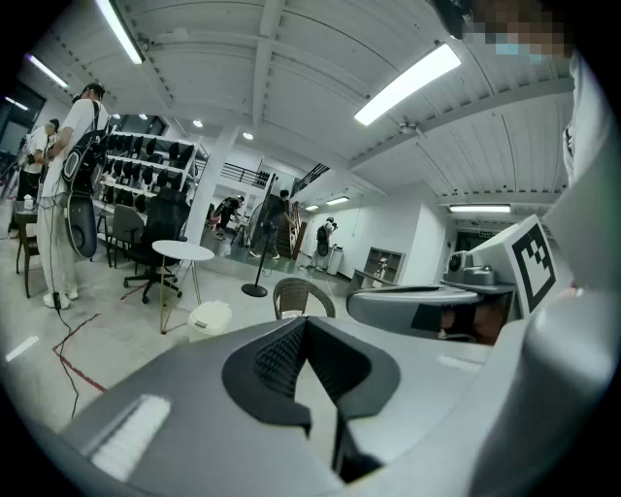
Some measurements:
What's the z-distance of the pale bin at [212, 316] from the camera (m)?
=> It's roughly 0.73 m from the lens.
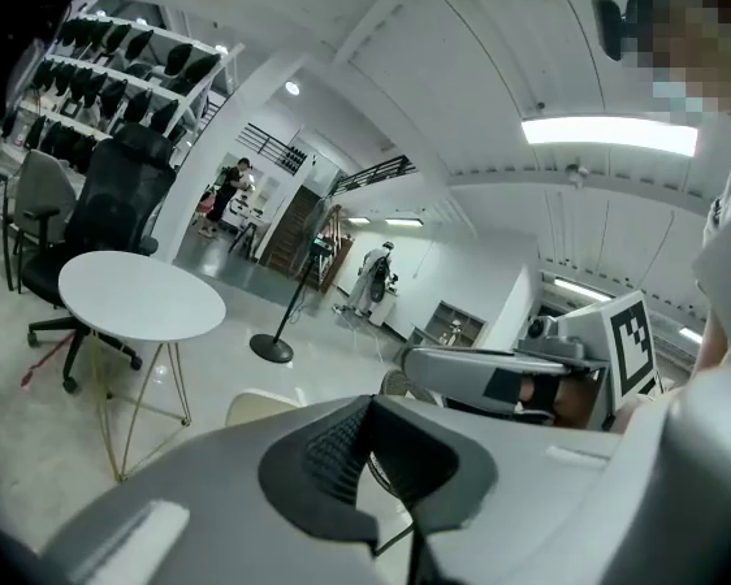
What's the z-distance of the point at [347, 371] from the camera (m)?
=> It's roughly 2.08 m from the lens.
